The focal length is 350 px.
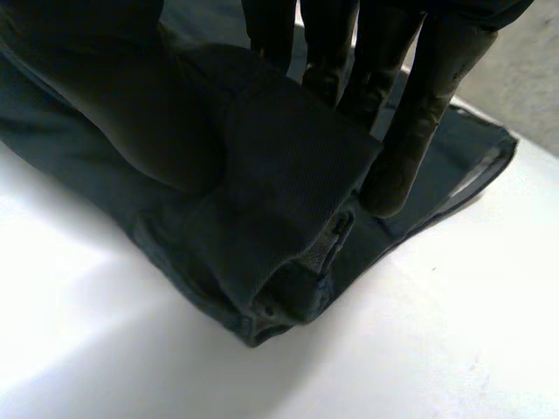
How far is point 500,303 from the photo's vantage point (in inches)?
8.16

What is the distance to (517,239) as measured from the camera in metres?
0.279

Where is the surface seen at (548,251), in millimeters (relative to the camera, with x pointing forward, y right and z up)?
(283, 226, -38)

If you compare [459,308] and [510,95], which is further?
[510,95]

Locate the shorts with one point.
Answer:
(279, 192)

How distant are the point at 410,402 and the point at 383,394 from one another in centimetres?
1.1

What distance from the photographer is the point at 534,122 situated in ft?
1.872

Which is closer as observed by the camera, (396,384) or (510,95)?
(396,384)

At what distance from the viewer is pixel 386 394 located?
0.142 meters

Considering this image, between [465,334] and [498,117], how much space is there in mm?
561

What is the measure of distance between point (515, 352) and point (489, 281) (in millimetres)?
50

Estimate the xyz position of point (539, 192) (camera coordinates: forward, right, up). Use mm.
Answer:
(393, 303, 16)

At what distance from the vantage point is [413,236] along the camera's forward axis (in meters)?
0.232

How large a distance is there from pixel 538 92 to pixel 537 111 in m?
0.030

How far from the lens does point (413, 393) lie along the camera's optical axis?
0.144 metres

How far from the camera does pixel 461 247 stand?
0.240m

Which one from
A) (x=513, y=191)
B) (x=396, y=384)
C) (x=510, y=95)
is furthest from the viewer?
(x=510, y=95)

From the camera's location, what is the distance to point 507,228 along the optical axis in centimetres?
28.7
